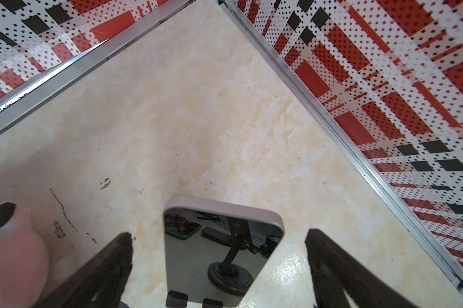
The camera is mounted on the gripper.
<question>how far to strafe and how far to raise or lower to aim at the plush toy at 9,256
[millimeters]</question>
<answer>left: 197, down: 78</answer>
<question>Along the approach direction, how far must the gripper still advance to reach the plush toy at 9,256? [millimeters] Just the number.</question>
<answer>47</answer>
